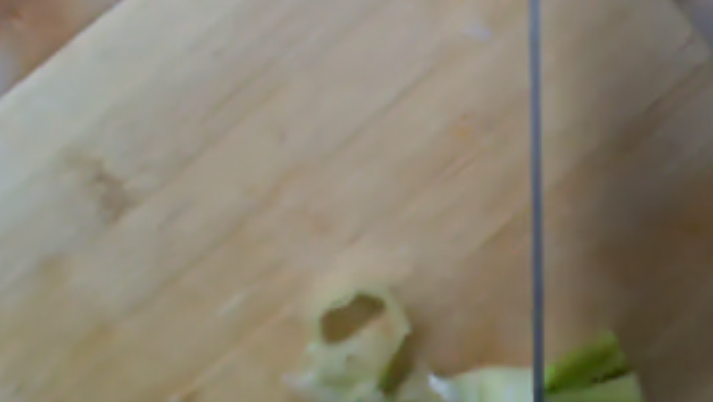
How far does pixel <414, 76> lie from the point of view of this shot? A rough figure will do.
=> about 29 centimetres
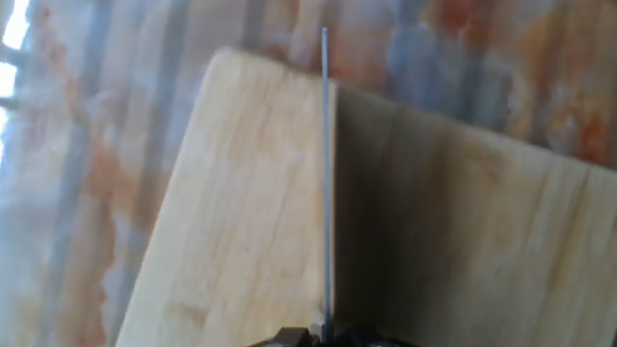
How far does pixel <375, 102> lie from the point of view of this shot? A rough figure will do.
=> about 28 centimetres
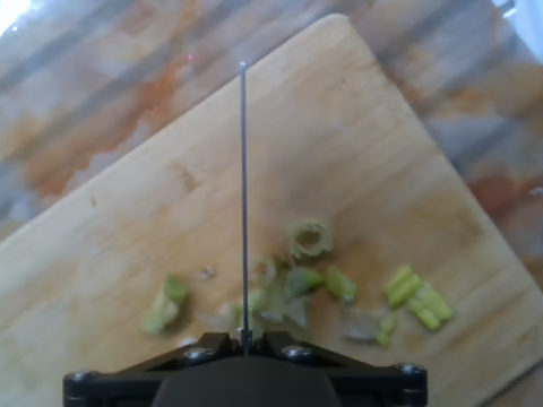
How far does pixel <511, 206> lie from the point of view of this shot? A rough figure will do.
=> about 32 centimetres
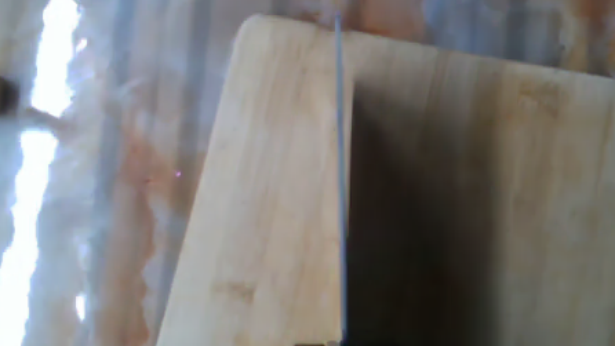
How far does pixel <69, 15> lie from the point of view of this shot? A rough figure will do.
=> about 34 centimetres
